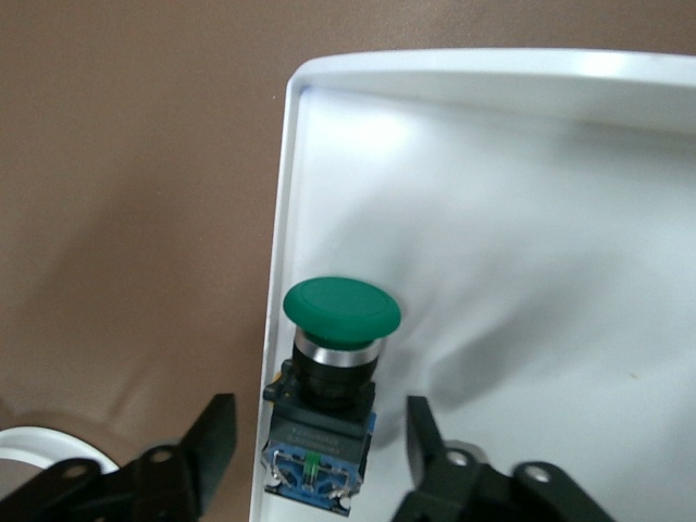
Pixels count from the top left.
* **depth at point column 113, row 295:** 0.267 meters
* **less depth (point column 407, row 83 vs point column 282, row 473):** point column 407, row 83
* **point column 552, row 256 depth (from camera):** 0.170 meters
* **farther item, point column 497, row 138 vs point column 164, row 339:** point column 164, row 339
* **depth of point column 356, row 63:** 0.131 meters
